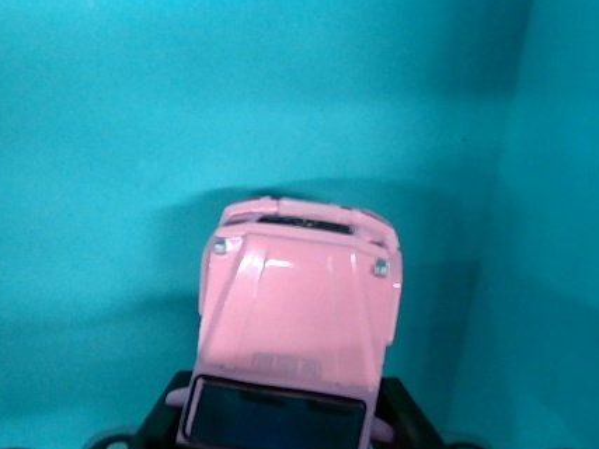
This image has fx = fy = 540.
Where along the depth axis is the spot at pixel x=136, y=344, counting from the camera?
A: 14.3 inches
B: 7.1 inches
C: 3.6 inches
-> B
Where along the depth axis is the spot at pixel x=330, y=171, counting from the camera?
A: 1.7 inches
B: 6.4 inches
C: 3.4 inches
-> B
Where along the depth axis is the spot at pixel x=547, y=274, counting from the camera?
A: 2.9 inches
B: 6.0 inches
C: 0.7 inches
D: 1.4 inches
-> B
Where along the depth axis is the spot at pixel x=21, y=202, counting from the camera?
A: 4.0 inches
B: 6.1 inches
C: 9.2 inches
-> B
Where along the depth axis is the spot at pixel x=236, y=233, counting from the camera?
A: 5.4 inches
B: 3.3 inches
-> A
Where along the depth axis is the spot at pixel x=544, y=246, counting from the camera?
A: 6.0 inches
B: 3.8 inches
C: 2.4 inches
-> A
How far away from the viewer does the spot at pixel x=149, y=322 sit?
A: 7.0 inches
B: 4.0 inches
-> A
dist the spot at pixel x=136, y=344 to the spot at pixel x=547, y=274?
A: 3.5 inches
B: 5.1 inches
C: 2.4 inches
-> B
